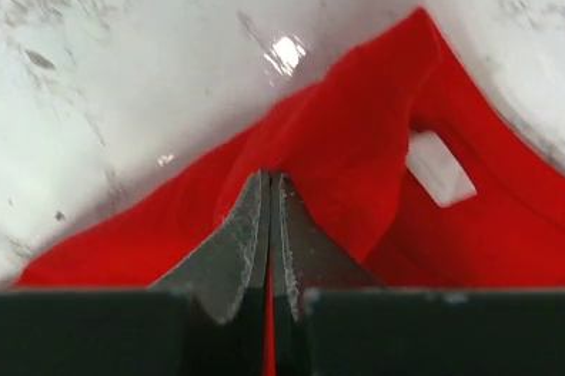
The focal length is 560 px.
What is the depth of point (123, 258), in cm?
24.5
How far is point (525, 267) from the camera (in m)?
0.199
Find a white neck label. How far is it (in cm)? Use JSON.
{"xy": [441, 168], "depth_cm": 19.5}
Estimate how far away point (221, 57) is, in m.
0.203
